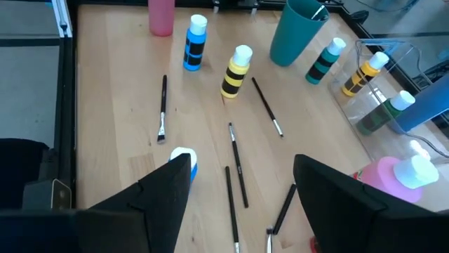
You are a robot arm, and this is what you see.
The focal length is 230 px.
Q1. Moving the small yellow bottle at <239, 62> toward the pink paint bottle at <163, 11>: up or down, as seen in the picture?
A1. up

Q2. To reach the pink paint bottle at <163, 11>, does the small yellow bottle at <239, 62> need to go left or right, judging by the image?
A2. left

